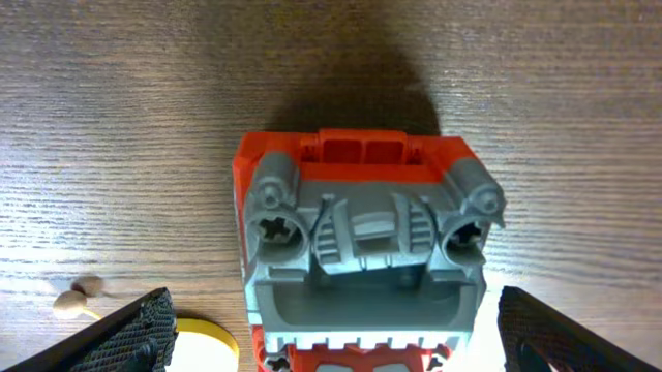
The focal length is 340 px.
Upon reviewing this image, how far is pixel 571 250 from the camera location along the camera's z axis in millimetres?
148

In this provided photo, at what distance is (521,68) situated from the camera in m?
0.11

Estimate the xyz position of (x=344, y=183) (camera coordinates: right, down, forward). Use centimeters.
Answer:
(0.4, 0.0, 7.1)

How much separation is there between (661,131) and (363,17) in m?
0.12

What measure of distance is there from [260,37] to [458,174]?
0.07m

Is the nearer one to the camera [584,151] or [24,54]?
[24,54]

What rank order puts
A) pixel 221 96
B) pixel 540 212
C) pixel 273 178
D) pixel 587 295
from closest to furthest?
pixel 273 178
pixel 221 96
pixel 540 212
pixel 587 295

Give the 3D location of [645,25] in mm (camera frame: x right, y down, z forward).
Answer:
(99, -50, 104)

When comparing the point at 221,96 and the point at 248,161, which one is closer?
the point at 248,161

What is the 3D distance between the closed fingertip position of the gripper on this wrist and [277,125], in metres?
0.06

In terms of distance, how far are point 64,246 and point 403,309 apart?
143 millimetres

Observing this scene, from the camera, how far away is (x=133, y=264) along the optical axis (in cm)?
14.5

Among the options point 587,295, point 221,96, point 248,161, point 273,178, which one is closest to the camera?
point 273,178

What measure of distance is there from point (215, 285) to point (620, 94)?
0.17 meters

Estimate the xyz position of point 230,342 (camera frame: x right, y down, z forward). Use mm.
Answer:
(-49, 79, 166)

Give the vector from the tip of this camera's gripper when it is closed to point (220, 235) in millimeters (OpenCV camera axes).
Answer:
(-44, -14, 43)

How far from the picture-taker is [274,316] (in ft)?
0.23

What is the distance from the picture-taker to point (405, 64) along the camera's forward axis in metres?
0.11

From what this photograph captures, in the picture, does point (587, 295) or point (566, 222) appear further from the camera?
point (587, 295)

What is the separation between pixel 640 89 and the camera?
0.372 feet

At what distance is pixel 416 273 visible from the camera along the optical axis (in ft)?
0.25

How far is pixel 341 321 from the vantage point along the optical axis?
7.2 centimetres

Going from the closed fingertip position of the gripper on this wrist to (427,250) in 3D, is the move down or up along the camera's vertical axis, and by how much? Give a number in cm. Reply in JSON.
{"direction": "up", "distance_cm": 2.1}

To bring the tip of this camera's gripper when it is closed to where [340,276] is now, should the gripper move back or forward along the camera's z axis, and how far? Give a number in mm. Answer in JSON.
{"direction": "back", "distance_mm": 19}

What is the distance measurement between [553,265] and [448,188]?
118mm

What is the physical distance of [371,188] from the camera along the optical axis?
0.07 meters

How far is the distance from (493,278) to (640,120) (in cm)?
8.3
